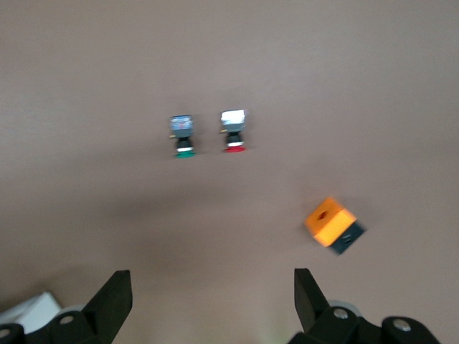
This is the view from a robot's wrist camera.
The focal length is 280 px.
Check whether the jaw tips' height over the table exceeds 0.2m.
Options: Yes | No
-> Yes
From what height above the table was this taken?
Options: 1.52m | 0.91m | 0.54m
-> 0.54m
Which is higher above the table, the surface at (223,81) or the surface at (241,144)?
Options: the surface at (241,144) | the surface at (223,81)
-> the surface at (241,144)
